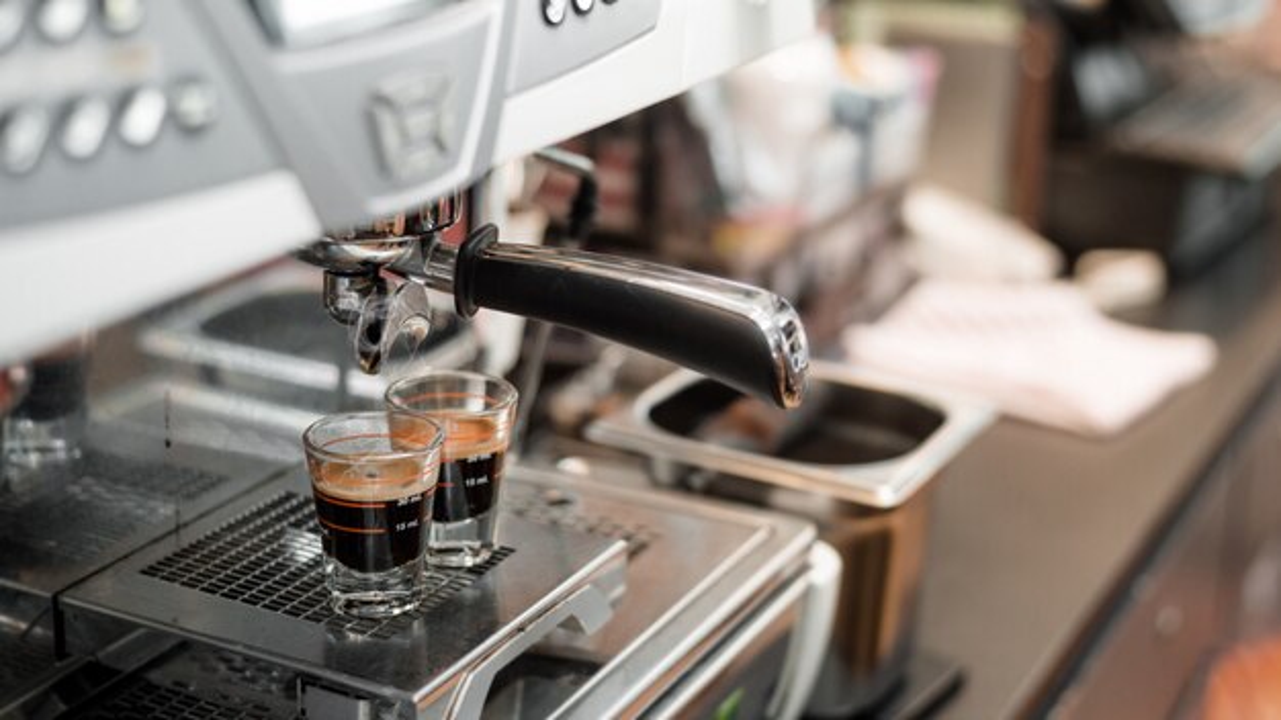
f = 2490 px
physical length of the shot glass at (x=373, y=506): 69 millimetres
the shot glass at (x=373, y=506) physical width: 39 millimetres
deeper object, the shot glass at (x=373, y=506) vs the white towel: the white towel
